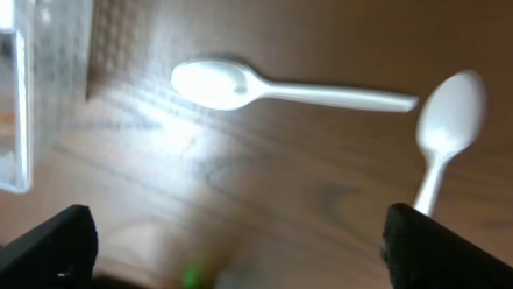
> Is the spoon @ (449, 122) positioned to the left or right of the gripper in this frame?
To bring the tool in line with the spoon @ (449, 122), nudge it right.
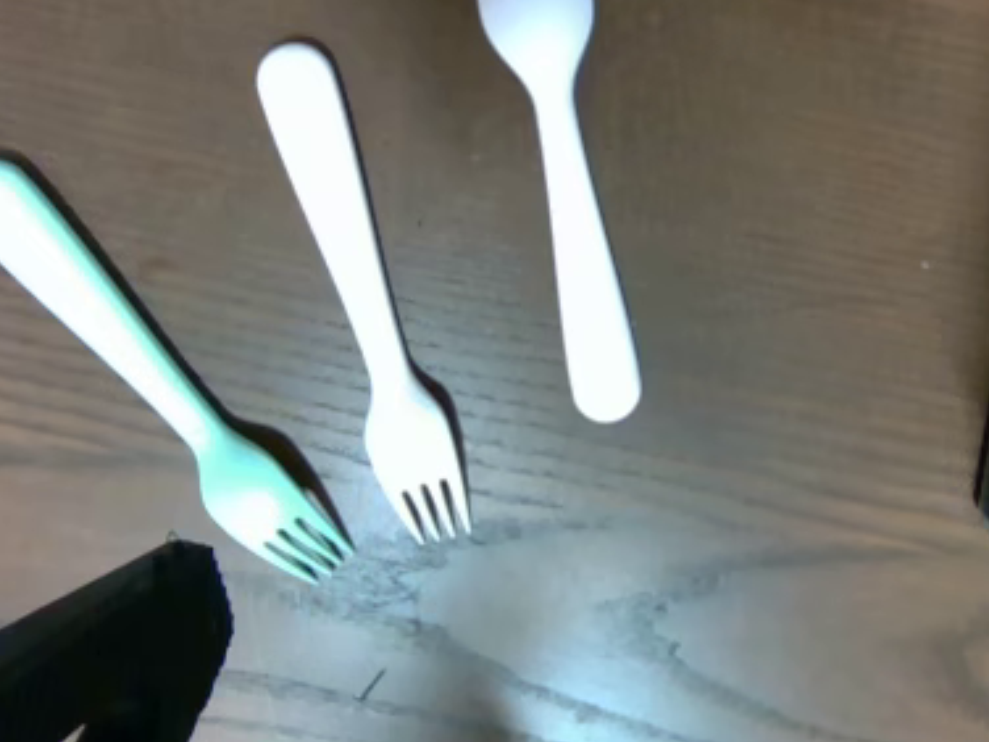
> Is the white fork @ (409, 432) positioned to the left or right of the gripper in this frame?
To bring the tool in line with the white fork @ (409, 432), nudge it left.
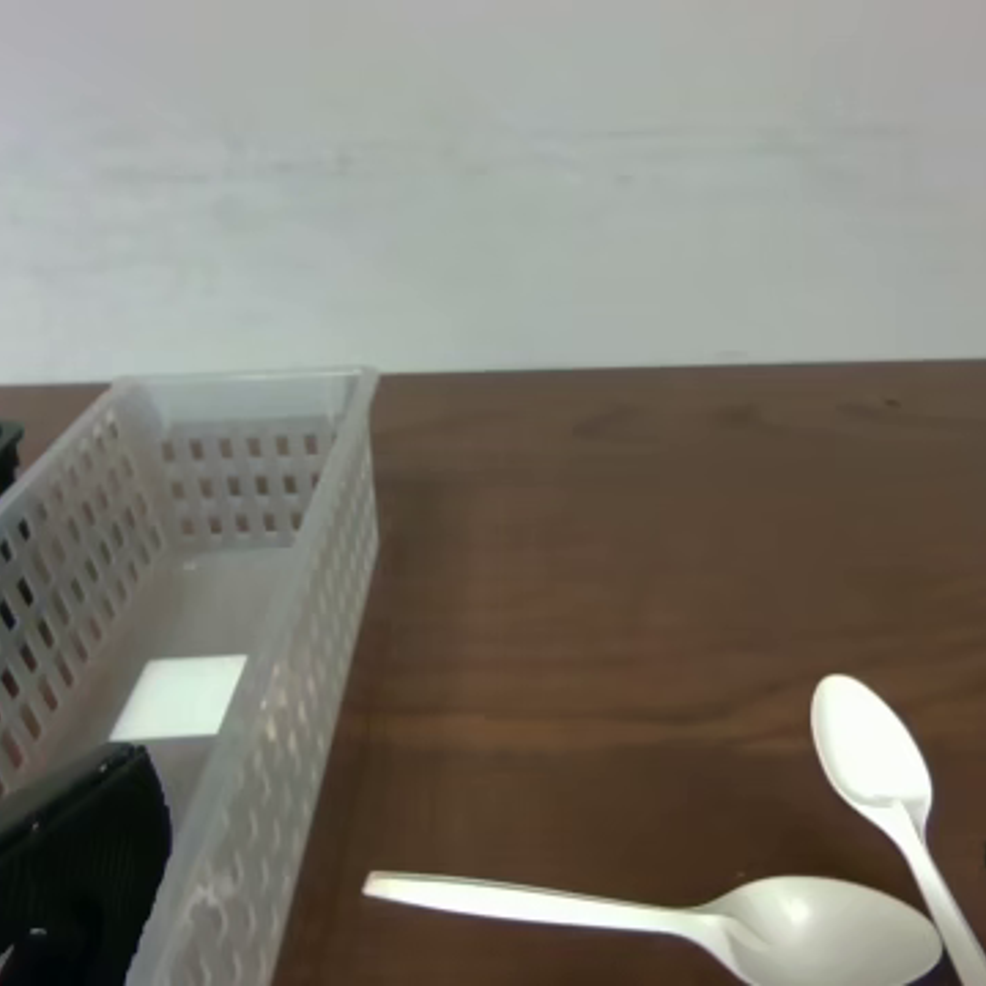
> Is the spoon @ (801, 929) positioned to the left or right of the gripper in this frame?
To bring the tool in line with the spoon @ (801, 929), nudge it right.
